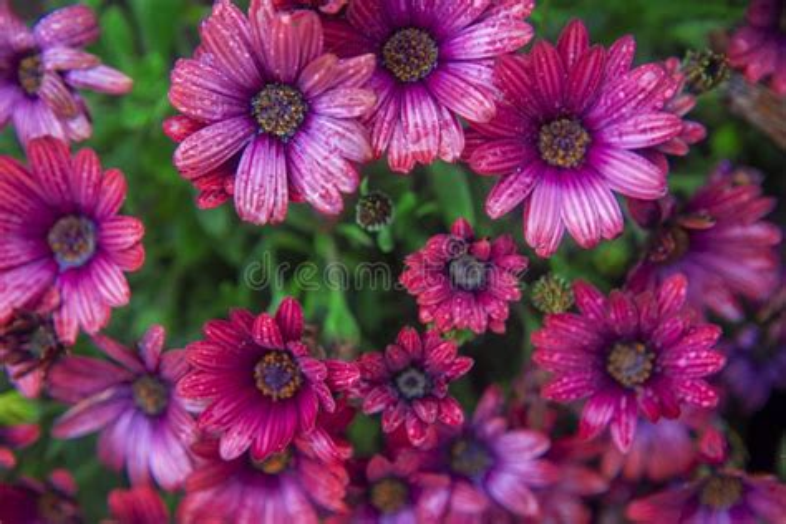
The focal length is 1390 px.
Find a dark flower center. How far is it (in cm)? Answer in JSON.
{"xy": [279, 110], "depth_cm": 34.3}
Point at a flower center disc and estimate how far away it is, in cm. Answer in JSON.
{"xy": [562, 143], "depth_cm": 35.0}
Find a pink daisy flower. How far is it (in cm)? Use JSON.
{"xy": [574, 138], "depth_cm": 35.1}
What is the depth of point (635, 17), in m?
0.447
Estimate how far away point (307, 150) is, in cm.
34.0
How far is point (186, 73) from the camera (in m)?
0.325
